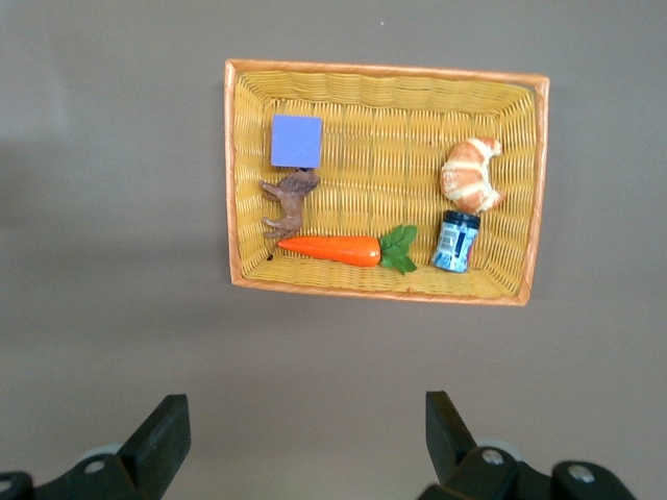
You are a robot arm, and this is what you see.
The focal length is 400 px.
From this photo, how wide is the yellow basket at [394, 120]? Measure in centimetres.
around 39.5 cm

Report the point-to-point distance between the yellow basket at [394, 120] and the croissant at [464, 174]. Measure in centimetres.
around 12.1 cm

